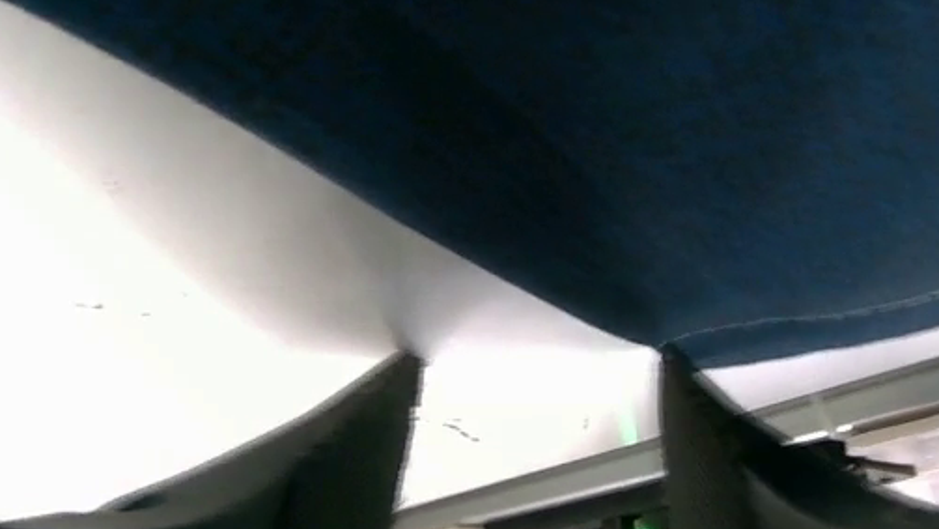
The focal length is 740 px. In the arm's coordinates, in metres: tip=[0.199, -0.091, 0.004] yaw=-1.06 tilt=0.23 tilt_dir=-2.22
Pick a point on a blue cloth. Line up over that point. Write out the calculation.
Blue cloth: at (755, 90)
Going straight down, the gripper lands at: (531, 354)
Gap right in the picture ≈ 0.027 m
Gap up in the picture ≈ 0.080 m
Picture right, in the arm's axes = (cos(yaw), sin(yaw)) = (cos(-1.06), sin(-1.06)) = (0.489, -0.872)
Picture up, in the arm's axes = (-sin(yaw), cos(yaw)) = (0.872, 0.489)
Move = gap right × picture right + gap up × picture up = 0.027 × (0.489, -0.872) + 0.080 × (0.872, 0.489) = (0.083, 0.016) m
New position = tip + move = (0.199, -0.091) + (0.083, 0.016) = (0.282, -0.075) m
Length of the move = √(0.083² + 0.016²) = 0.085 m
Lined up before the move (within 0.02 m)? 0.085 ≥ 0.02, so no
